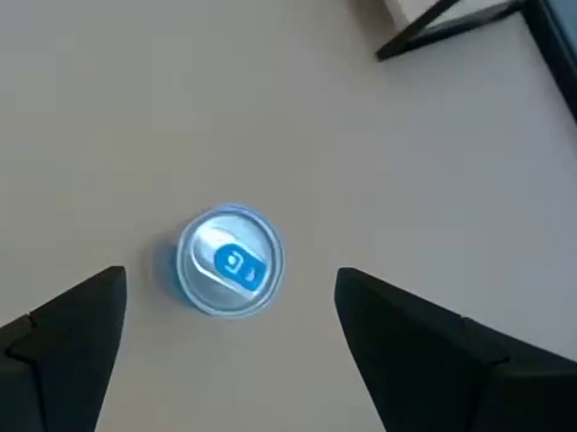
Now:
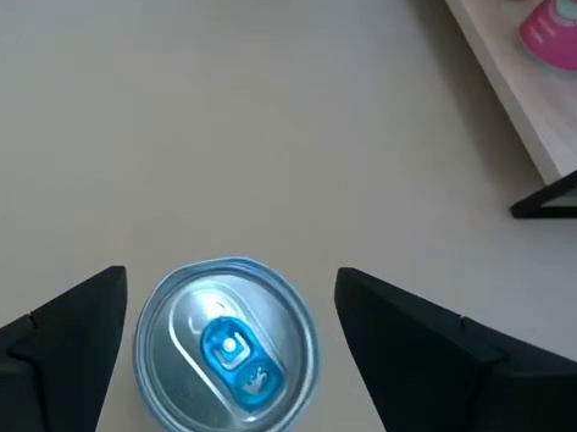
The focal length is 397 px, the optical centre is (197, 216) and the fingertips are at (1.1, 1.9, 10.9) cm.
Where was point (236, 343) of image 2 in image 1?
[235, 257]
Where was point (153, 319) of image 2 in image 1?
[182, 253]
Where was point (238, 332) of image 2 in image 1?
[234, 250]
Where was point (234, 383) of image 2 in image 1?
[240, 277]
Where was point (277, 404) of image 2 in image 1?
[268, 283]
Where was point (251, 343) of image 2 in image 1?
[243, 254]
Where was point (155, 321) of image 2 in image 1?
[184, 254]
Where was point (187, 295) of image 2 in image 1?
[200, 239]
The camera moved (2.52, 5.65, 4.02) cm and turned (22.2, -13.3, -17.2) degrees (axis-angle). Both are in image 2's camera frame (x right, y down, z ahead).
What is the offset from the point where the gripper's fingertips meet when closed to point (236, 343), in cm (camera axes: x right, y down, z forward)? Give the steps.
In image 1: (235, 257)
Lens distortion: small
Corrected for the turn = (235, 257) rotated by (-22.2, 13.3, 17.2) degrees = (301, 461)
Disparity in y = 461 - 343 = 118 px
Pixels from centre = 461 - 216 = 245 px
Depth = (focal length × move down - pixels from centre × move ahead) / disparity = (397 × 5.65 - 245 × 4.02) / 118 = (2243.05 - 984.9) / 118 = 1258.15 / 118 = 10.7 cm
Right of the camera = (x - centre x) × depth / focal length = (236 - 197) × 10.7 / 397 = 1.1 cm
Down from the camera = (y - centre y) × depth / focal length = (343 - 216) × 10.7 / 397 = 3.4 cm
Offset = (right, down, depth) - fingertips = (1.1, 3.4, 10.7) - (1.1, 1.9, 10.9) = (0.0, 1.5, -0.2) cm
Between the fingers? maybe
